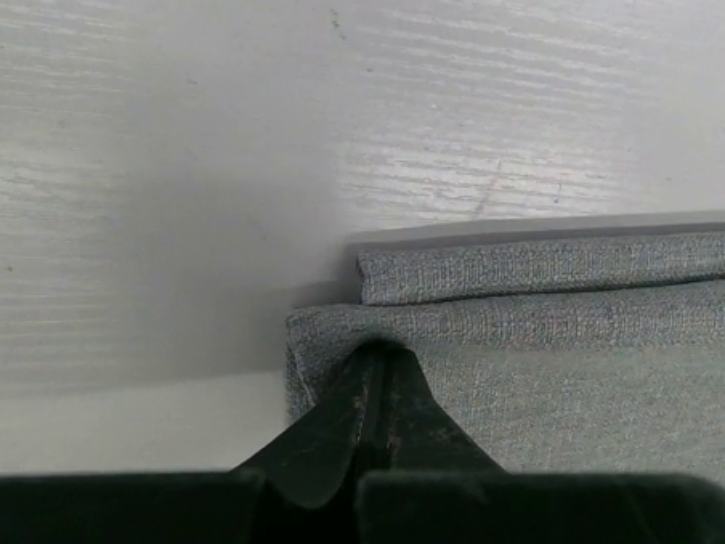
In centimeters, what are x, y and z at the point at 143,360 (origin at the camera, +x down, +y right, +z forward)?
(1.9, -4.8, 14.1)

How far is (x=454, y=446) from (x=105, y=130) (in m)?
0.082

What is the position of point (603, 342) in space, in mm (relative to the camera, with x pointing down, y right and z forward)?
(17, 58, 146)

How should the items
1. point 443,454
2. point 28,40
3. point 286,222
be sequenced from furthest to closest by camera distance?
1. point 286,222
2. point 28,40
3. point 443,454

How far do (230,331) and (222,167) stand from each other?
0.125 feet

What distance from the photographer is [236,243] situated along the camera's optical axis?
0.131 meters

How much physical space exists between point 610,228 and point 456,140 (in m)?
0.047

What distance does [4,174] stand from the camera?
0.381ft

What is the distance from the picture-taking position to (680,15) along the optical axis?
0.123 m

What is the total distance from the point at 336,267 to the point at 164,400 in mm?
51

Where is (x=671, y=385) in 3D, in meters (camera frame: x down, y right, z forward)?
(0.033, 0.089, 0.173)

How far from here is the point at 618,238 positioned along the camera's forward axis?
0.470 ft

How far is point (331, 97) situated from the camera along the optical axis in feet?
0.391

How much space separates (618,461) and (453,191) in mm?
112

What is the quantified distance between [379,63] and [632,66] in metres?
0.053

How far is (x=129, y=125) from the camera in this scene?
4.55 inches

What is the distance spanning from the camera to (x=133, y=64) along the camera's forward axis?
0.111m

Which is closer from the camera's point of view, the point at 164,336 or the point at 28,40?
the point at 28,40

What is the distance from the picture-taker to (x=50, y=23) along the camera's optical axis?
10.5 cm

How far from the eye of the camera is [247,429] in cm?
15.7

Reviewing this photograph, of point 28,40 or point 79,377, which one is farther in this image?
point 79,377

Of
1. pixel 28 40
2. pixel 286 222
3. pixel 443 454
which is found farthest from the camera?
pixel 286 222

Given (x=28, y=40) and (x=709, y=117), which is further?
(x=709, y=117)
